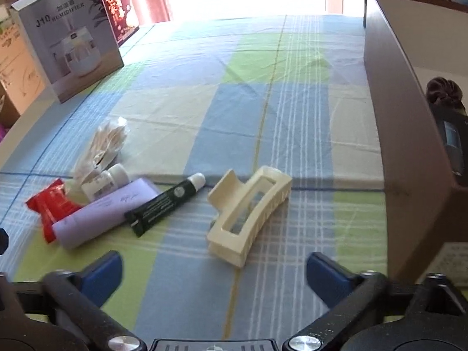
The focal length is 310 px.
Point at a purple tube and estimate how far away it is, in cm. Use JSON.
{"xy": [103, 215], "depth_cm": 26.5}
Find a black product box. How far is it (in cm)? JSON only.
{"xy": [461, 133], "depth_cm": 21.5}
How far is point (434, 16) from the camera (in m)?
0.291
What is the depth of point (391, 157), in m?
0.232
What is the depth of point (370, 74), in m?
0.331
